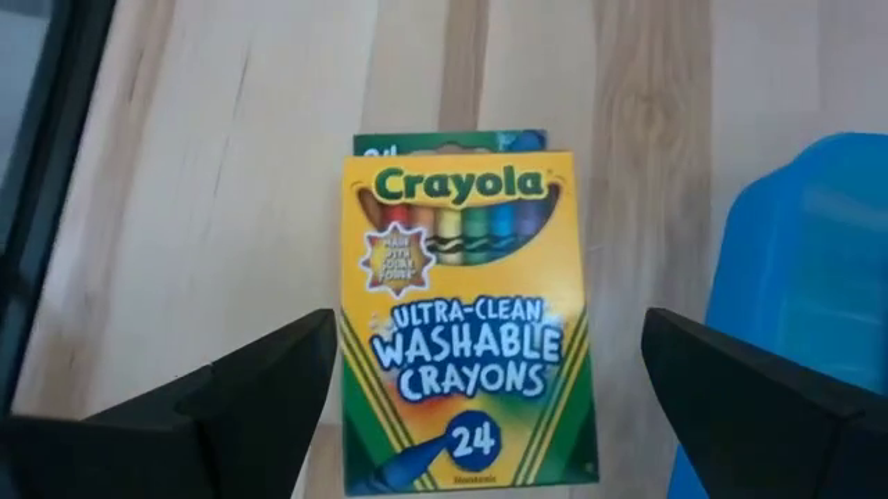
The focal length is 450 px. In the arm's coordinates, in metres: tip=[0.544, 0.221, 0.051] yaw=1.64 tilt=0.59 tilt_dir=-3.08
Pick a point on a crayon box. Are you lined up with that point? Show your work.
Crayon box: pixel (469, 408)
Spot straight below the gripper: (492, 328)
Error right in the image: about -0.005 m
Error up in the image: about -0.020 m
Image right, in the arm's axes = (cos(yaw), sin(yaw)) = (cos(1.64), sin(1.64)) = (-0.069, 0.998)
Image up, in the arm's axes = (-sin(yaw), cos(yaw)) = (-0.998, -0.069)
Move = error right * image right + error up * image up = -0.005 * (-0.069, 0.998) + (-0.020) * (-0.998, -0.069) = (0.020, -0.004) m
Goal = tip + move = (0.544, 0.221) + (0.020, -0.004) = (0.564, 0.217) m
Distance to move = sqrt(0.020^2 + (-0.004)^2) = 0.02040 m
Lined up (within 0.02 m)? 0.02040 >= 0.02, so no
